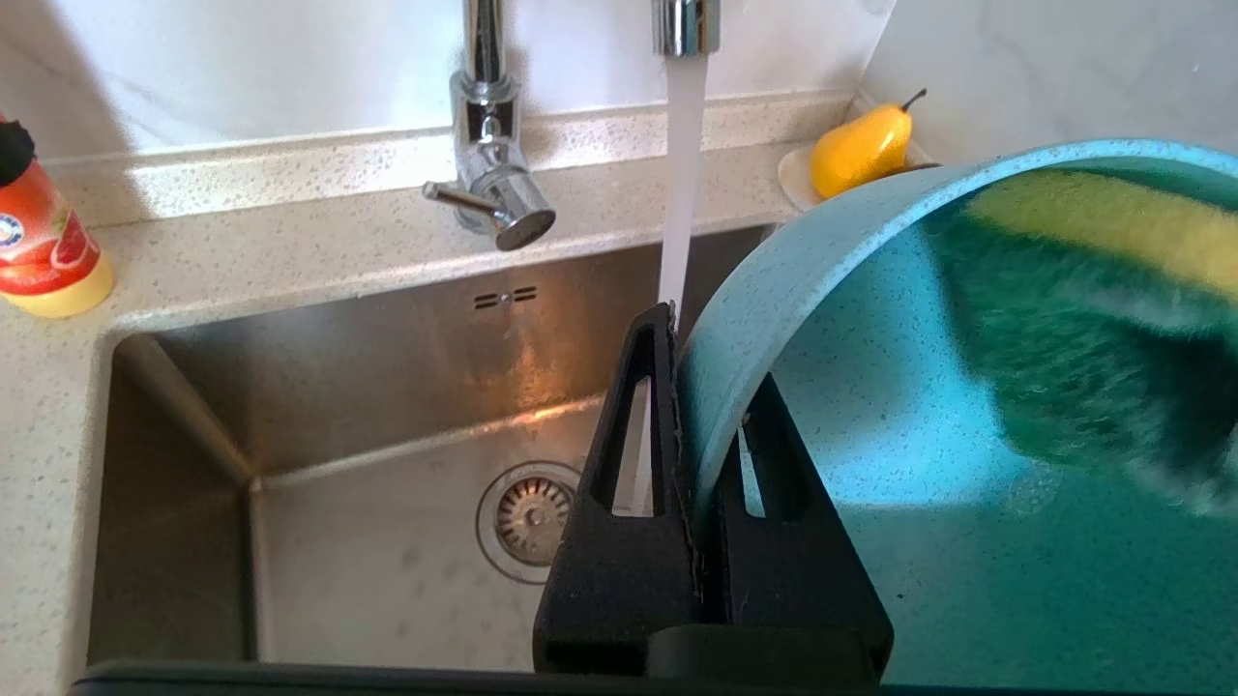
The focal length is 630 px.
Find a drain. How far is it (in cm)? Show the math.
Location: (526, 501)
Endpoints: (502, 572), (539, 461)
Span in pixels = sqrt((539 - 502)^2 + (572 - 461)^2) = 117 px
True span: about 10.5 cm
Depth = focal length * true span / span in pixels = 630 * 10.5 / 117 = 56.5 cm
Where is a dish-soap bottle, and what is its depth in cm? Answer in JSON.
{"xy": [53, 262], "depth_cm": 35.2}
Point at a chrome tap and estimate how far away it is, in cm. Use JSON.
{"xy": [500, 204], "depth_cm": 40.1}
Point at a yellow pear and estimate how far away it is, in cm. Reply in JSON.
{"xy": [862, 148], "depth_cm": 51.4}
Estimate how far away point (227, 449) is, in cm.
50.1
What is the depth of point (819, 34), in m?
0.563
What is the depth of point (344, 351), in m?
0.468
